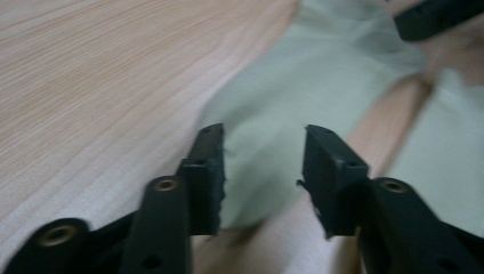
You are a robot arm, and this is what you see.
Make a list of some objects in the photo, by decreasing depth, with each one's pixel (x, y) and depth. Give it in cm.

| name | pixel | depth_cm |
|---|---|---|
| light green cloth | [337, 58] | 16.9 |
| light green cloth | [443, 155] | 14.7 |

